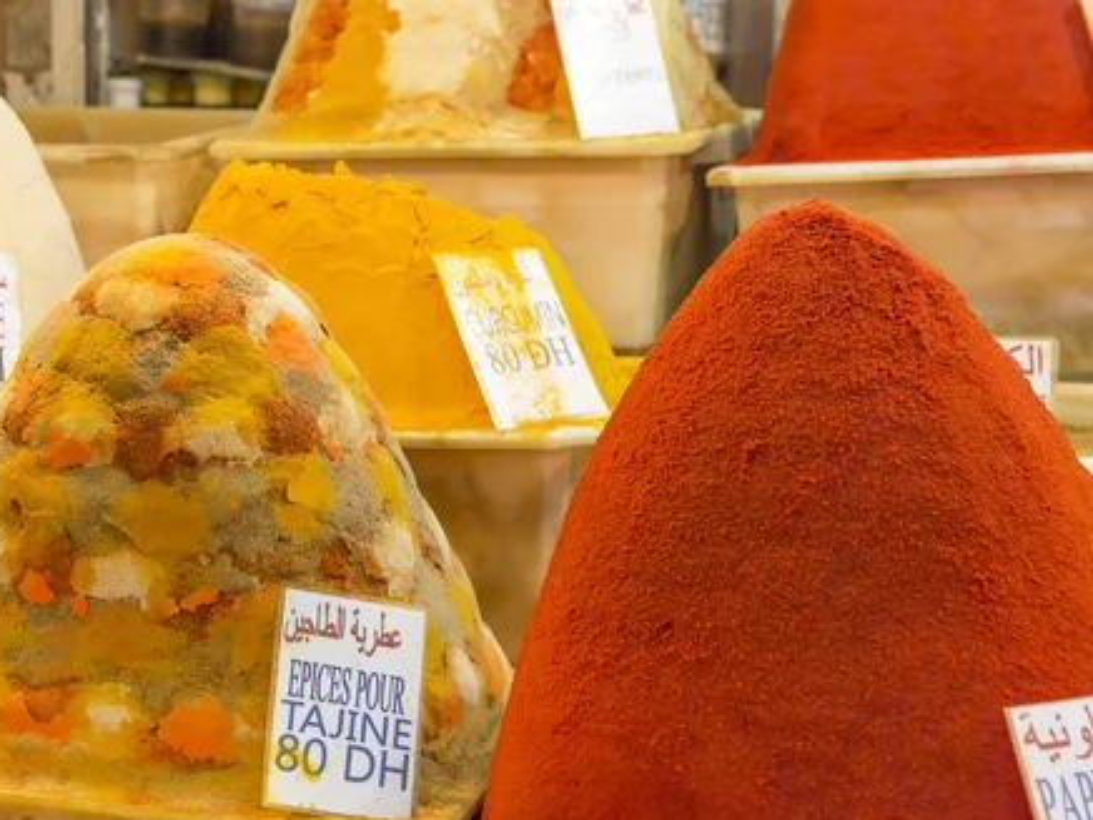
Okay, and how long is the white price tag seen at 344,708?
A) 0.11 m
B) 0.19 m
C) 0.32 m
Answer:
A)
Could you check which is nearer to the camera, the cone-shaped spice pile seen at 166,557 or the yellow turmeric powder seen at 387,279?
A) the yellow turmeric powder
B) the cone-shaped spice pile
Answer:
B)
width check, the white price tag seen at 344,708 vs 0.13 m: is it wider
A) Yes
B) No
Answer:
B)
